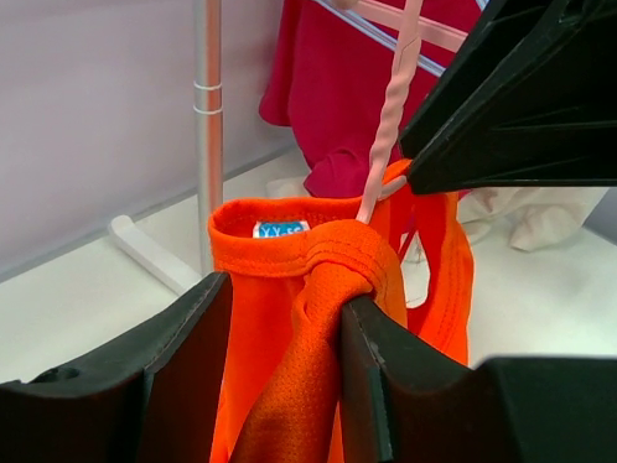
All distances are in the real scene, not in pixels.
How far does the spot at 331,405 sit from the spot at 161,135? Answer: The distance is about 0.60 metres.
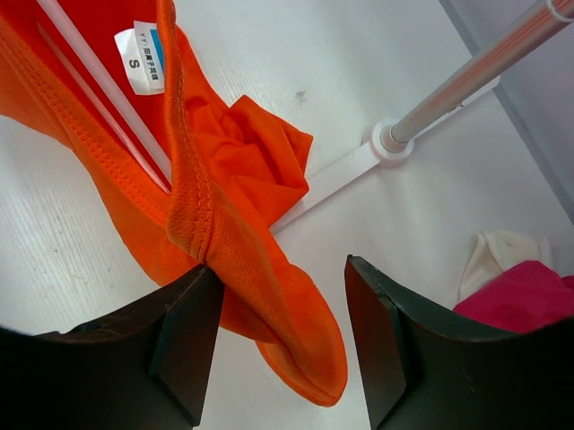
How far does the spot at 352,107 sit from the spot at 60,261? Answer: The distance is about 0.39 metres.
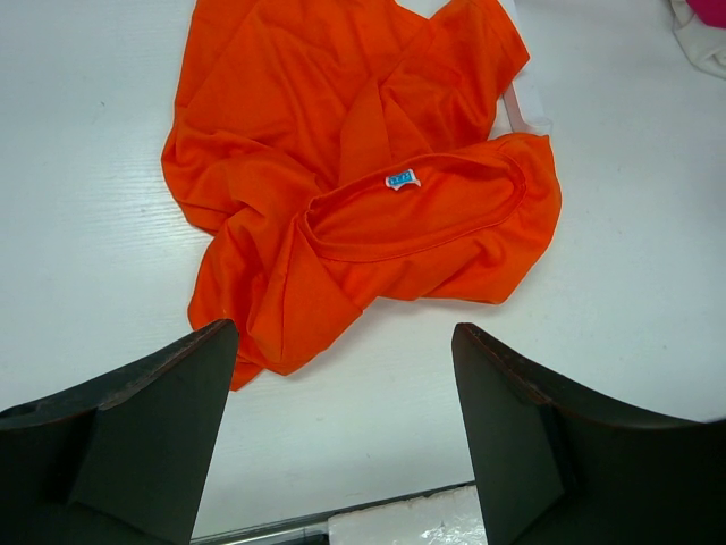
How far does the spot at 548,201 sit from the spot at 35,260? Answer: The distance is about 0.44 metres.
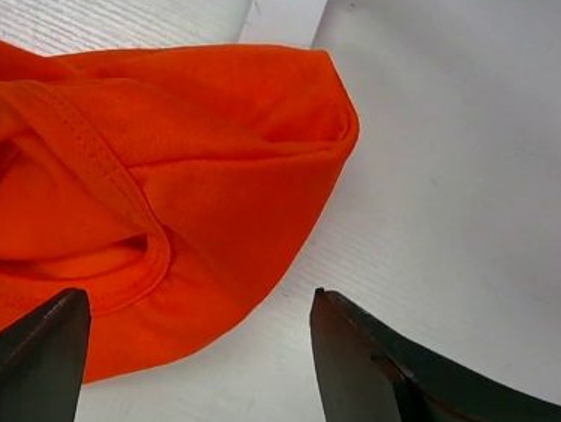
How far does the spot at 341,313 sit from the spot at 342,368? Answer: The distance is about 0.01 metres.
